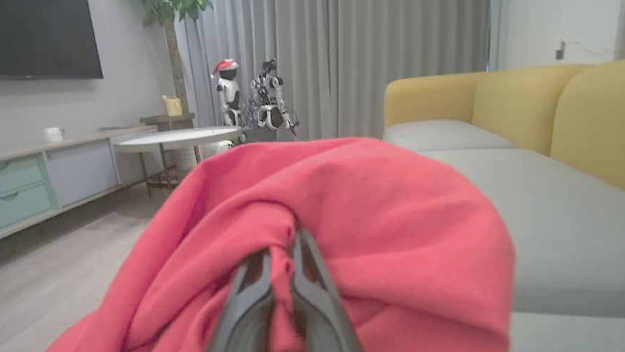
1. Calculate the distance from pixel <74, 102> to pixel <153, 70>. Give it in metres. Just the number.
1.025
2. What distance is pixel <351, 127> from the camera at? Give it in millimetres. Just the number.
3853
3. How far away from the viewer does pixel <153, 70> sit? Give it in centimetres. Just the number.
324.1
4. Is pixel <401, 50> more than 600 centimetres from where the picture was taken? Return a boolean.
false
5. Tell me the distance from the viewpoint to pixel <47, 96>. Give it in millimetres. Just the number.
2126
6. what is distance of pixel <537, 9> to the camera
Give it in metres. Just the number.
2.433
